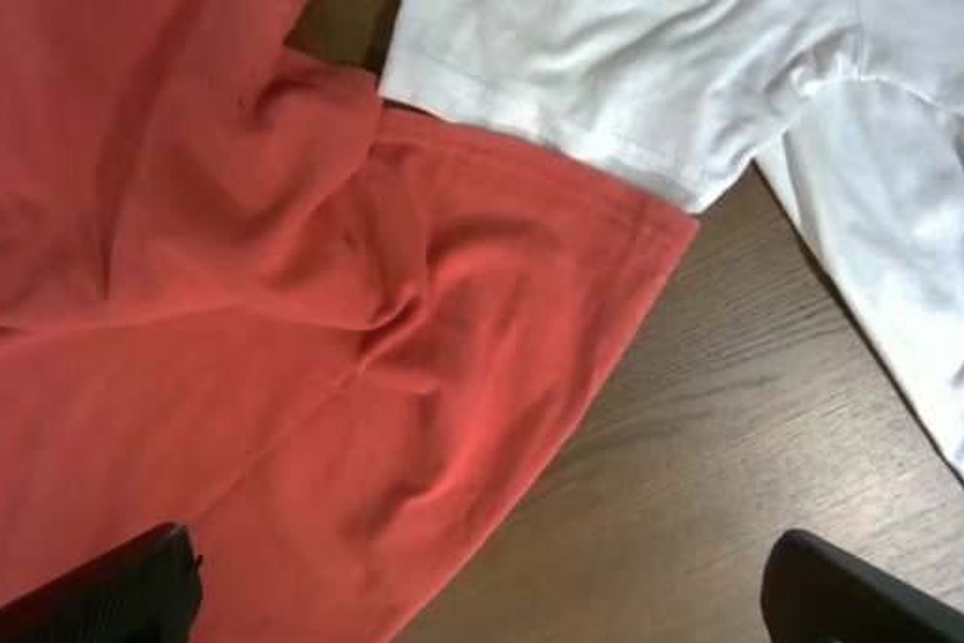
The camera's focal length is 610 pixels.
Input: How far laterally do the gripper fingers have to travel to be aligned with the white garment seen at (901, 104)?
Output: 0.170 m right
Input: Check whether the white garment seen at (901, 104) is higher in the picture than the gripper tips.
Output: yes
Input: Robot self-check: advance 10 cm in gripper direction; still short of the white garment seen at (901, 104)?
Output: yes
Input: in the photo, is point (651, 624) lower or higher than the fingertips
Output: lower
